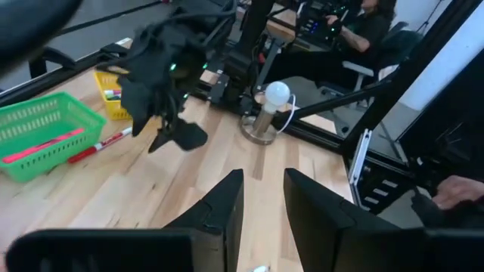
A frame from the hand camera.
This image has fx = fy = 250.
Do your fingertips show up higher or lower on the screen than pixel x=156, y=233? higher
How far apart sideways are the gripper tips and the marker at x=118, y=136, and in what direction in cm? 25.4 cm to the left
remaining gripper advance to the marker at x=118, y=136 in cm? 34.8 cm
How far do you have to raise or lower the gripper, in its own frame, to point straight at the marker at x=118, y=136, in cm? 10.2 cm down
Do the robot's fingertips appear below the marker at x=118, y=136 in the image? yes
